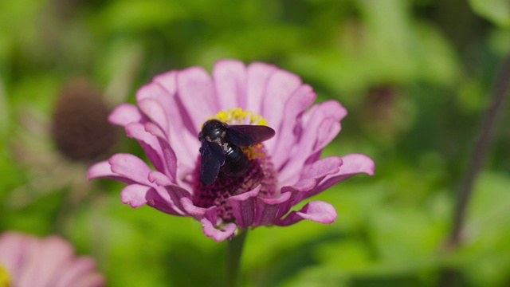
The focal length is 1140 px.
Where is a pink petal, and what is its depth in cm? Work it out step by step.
Position in the image: (178, 121)
Edge pixels: (163, 73), (191, 168)
Span in the image = √((191 − 163)² + (168 − 73)²) = 99 px
Physical span ≈ 2.9 cm
Depth = focal length × physical span ÷ span in the image = 1140 × 2.9 ÷ 99 = 33.4 cm
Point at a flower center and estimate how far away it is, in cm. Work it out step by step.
Position in the image: (242, 180)
Edge pixels: (220, 216), (260, 116)
Span in the image = √((260 − 220)² + (216 − 116)²) = 108 px
Physical span ≈ 3.1 cm
Depth = focal length × physical span ÷ span in the image = 1140 × 3.1 ÷ 108 = 32.7 cm
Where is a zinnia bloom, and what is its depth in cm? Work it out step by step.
Position in the image: (268, 160)
Edge pixels: (93, 165), (373, 163)
Span in the image = √((373 − 93)² + (165 − 163)²) = 280 px
Physical span ≈ 8.0 cm
Depth = focal length × physical span ÷ span in the image = 1140 × 8.0 ÷ 280 = 32.6 cm
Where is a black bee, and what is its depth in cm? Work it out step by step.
Position in the image: (227, 147)
Edge pixels: (200, 167), (265, 126)
Span in the image = √((265 − 200)² + (167 − 126)²) = 77 px
Physical span ≈ 2.1 cm
Depth = focal length × physical span ÷ span in the image = 1140 × 2.1 ÷ 77 = 31.1 cm
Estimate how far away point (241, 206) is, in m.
0.294
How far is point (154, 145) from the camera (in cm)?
31.0
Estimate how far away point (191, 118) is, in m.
0.341
